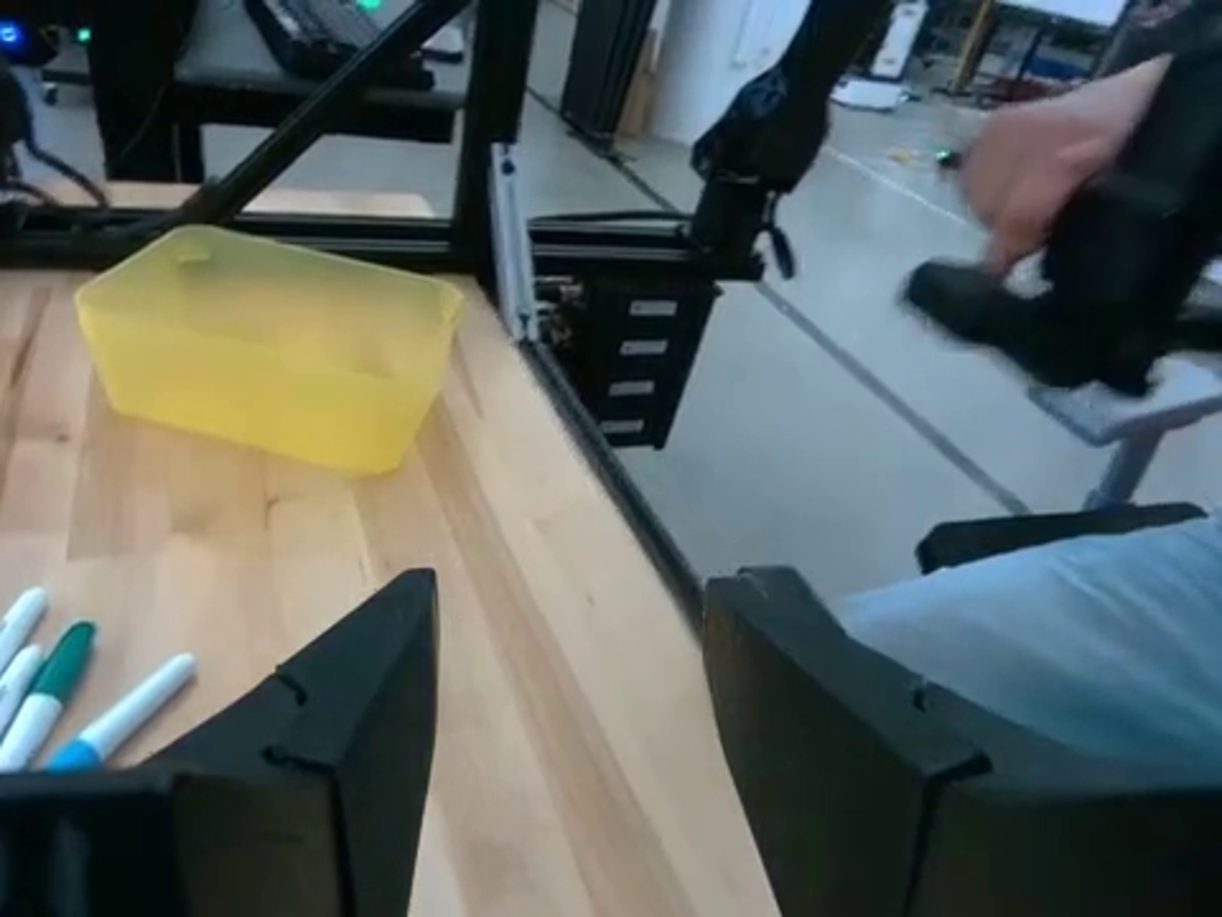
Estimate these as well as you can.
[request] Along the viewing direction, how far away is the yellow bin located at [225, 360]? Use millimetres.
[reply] Around 424 mm.
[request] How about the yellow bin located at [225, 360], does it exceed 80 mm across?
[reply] yep
